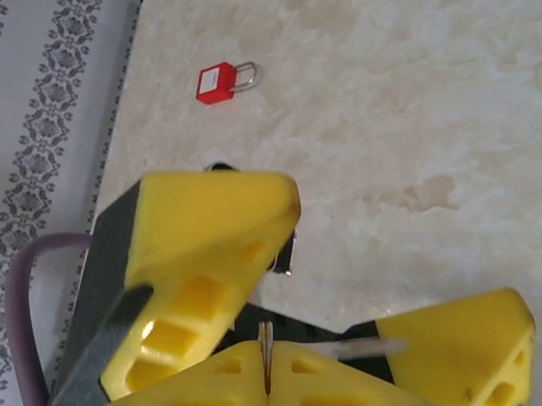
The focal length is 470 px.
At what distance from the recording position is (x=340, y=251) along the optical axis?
39.1cm

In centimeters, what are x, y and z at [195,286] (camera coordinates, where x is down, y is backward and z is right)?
(1.7, -9.8, -1.6)

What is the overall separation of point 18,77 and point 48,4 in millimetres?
134

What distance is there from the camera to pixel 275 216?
98 mm

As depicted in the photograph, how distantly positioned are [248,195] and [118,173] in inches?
24.14

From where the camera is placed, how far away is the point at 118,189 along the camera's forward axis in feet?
2.177

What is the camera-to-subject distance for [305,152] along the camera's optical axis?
0.441 meters

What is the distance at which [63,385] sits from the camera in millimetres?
97

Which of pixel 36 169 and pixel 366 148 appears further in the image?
pixel 36 169

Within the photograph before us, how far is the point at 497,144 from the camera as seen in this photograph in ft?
1.066

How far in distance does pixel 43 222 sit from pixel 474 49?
64.4cm

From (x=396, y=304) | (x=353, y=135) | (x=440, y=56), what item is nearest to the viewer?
(x=396, y=304)

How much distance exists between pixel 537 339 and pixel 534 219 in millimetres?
73

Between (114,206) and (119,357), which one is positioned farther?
(114,206)

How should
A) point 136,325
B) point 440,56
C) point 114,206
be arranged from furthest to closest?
point 440,56, point 114,206, point 136,325

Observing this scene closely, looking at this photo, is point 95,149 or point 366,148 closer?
point 366,148

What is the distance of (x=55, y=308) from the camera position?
0.729 meters

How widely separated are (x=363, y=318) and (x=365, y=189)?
4.05 inches

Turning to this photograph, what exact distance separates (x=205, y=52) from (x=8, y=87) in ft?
1.054

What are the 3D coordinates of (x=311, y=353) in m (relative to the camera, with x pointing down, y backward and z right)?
(0.027, -0.086, 0.007)

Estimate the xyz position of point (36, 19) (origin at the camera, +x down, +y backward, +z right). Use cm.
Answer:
(-28.8, -71.4, -36.8)

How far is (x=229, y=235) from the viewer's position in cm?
9.6

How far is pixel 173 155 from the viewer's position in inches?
23.19
